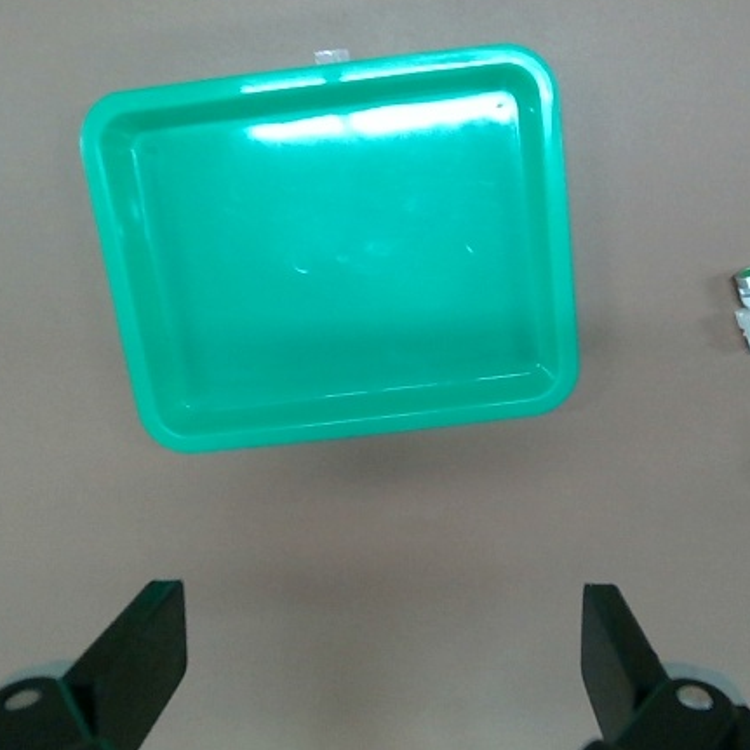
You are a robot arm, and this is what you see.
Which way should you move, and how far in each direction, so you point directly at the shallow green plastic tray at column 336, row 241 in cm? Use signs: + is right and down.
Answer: (-5.9, -10.9)
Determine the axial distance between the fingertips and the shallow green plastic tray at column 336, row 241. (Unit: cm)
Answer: 35.4
